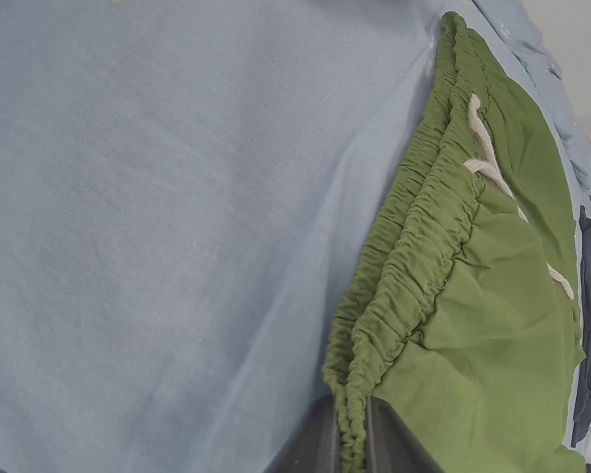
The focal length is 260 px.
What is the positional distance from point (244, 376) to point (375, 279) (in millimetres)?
58

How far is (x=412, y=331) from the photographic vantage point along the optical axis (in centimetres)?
9.1

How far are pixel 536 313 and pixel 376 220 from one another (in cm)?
10.8

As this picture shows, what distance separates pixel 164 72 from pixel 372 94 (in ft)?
0.324

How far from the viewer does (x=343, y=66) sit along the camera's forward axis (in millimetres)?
122

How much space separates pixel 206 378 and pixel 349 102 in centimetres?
12.8

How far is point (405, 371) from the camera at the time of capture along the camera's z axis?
0.278 ft

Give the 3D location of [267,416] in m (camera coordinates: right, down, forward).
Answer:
(-0.012, 0.059, 0.075)

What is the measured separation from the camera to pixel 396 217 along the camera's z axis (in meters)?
0.105

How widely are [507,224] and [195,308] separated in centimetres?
14.3

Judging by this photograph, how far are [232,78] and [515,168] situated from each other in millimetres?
204

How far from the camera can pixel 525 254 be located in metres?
0.099

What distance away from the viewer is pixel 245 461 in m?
0.068

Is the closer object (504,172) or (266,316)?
(266,316)

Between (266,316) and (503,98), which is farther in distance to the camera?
(503,98)

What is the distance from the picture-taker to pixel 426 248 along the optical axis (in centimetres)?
9.5

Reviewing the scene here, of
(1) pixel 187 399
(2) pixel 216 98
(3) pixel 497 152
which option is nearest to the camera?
(1) pixel 187 399

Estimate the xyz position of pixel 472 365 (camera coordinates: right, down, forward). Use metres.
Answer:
(0.083, 0.061, 0.094)

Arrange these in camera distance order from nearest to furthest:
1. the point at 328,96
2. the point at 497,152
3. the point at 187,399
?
the point at 187,399, the point at 328,96, the point at 497,152

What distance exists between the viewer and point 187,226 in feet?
0.261

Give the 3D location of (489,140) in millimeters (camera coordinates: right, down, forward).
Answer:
(110, -61, 121)

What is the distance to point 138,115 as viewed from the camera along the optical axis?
0.259 feet

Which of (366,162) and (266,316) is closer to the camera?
(266,316)
